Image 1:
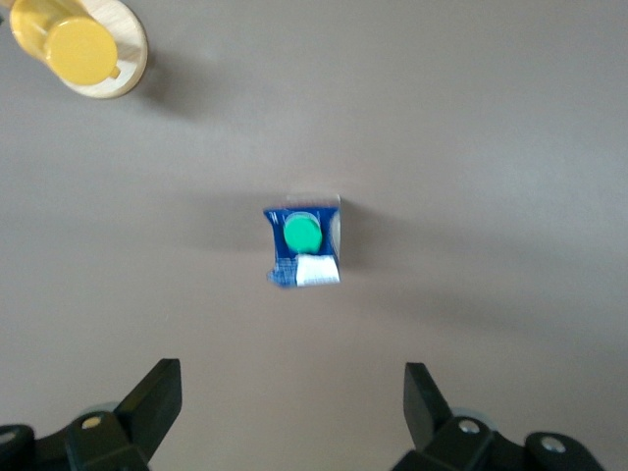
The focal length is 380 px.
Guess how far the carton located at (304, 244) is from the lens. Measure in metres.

The depth is 0.345 m.

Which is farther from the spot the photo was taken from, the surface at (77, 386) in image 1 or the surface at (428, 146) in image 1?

That's the surface at (77, 386) in image 1.

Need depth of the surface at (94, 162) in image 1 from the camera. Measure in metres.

0.532 m, roughly.

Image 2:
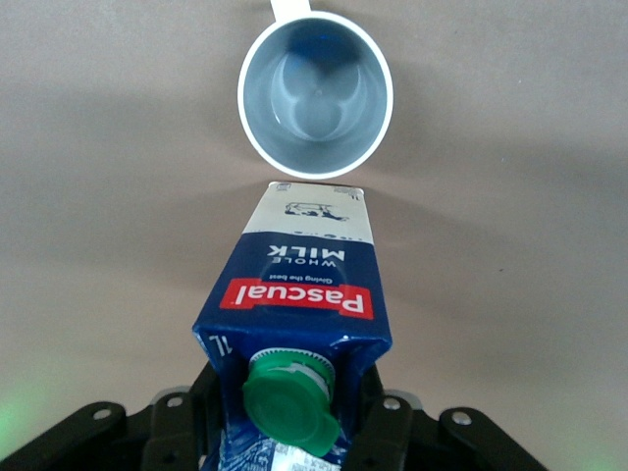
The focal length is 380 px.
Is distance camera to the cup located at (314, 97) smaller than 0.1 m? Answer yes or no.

no

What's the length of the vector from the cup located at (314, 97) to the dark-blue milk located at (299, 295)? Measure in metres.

About 0.196 m, straight-line.

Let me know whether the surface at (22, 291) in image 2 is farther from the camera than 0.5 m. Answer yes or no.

no

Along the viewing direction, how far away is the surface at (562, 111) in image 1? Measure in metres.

Somewhere near 0.499 m.

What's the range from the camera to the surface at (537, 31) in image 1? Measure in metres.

The depth is 0.485 m.

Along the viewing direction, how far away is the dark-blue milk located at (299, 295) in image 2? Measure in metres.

Approximately 0.136 m.

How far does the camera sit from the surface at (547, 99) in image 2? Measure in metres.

That's 0.282 m.

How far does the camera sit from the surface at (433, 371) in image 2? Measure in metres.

Estimated at 0.390 m.

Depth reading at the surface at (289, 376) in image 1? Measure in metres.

Depth: 0.575 m.

